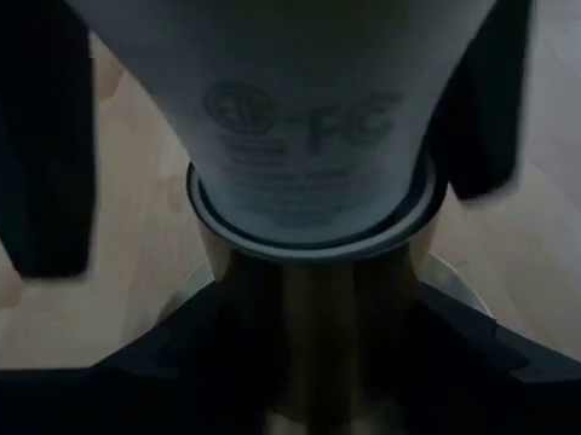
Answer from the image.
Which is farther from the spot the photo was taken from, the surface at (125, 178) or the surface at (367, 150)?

The surface at (125, 178).

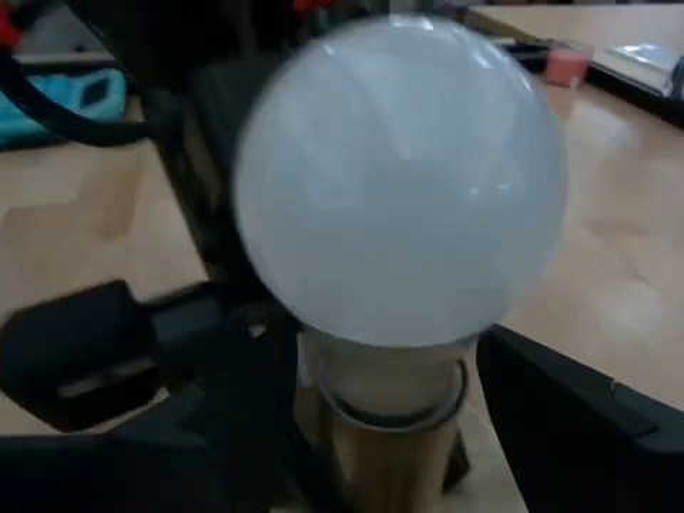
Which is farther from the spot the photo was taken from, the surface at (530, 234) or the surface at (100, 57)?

The surface at (100, 57).

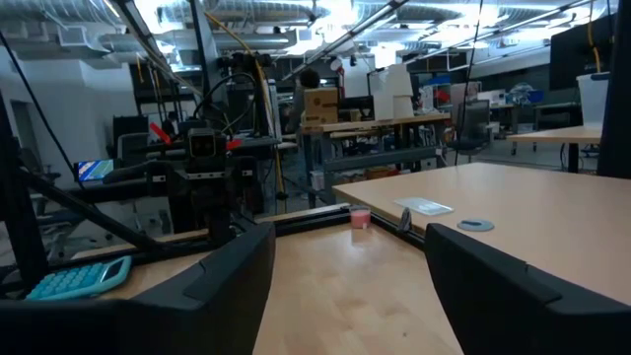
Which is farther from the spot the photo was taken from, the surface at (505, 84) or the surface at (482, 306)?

The surface at (505, 84).

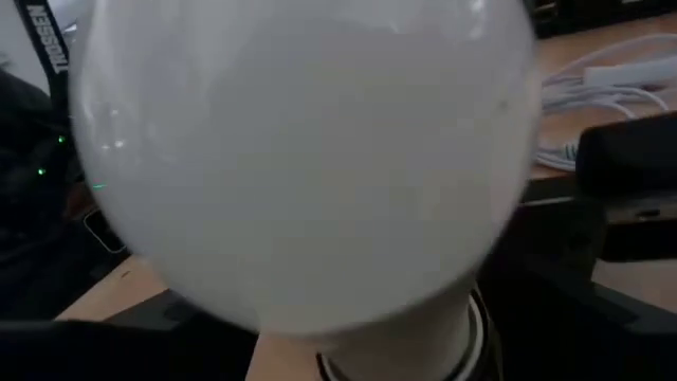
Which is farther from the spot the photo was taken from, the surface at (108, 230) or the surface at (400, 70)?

The surface at (108, 230).

